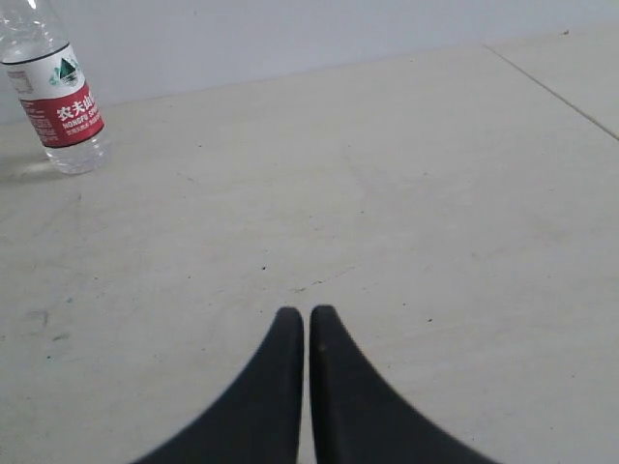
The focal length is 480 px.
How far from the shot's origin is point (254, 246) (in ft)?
1.280

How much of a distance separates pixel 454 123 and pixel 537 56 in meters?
0.219

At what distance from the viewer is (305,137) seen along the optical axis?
0.527 m

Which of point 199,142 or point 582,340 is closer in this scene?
point 582,340

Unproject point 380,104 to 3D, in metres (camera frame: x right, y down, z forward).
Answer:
(0.087, -0.128, 0.570)

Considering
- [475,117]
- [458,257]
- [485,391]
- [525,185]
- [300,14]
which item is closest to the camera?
[485,391]

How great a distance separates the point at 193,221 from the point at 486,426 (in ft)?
0.922

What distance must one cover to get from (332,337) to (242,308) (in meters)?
0.248

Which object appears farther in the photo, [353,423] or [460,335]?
[460,335]

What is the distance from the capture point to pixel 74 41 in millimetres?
597

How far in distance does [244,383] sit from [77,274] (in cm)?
35.4

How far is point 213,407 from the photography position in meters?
0.074

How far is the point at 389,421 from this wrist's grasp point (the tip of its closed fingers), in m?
0.052

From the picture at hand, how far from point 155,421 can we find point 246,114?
395 mm

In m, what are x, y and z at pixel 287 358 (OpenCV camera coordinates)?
(-0.004, 0.027, 0.089)

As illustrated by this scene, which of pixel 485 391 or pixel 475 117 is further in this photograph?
pixel 475 117

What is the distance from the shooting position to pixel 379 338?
0.997 ft

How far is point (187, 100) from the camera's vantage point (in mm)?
644

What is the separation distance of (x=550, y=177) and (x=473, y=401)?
24.0 cm

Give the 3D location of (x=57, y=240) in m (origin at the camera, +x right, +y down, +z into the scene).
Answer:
(-0.221, 0.025, 0.425)

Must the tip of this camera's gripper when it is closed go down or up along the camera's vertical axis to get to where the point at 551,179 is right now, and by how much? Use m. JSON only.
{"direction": "up", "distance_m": 0.061}

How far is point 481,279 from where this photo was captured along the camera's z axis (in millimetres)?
334

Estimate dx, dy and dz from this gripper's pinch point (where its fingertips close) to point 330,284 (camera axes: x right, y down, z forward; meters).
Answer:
(0.017, 0.021, 0.226)

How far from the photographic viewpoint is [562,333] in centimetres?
29.3

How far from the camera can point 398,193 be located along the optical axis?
1.394ft

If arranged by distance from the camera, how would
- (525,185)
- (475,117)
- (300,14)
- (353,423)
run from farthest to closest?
(300,14) → (475,117) → (525,185) → (353,423)

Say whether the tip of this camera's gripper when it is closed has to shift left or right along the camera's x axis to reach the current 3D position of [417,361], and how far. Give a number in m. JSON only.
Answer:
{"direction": "right", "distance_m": 0.066}
